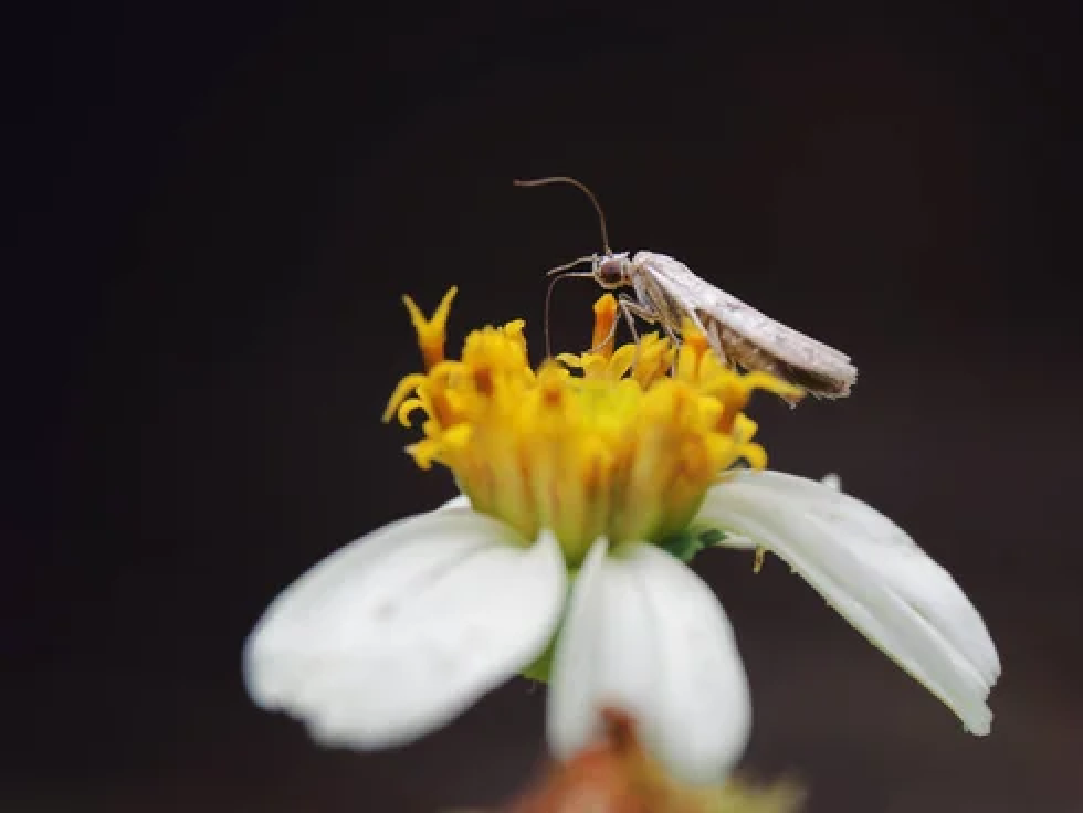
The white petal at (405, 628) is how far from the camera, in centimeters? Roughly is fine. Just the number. 7
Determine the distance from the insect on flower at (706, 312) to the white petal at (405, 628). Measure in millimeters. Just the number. 20
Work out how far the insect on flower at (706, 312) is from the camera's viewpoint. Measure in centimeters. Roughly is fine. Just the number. 8
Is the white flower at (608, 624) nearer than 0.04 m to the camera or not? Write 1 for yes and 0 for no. 0
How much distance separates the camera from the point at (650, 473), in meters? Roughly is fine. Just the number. 0.08
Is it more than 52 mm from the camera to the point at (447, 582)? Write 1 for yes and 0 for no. 1
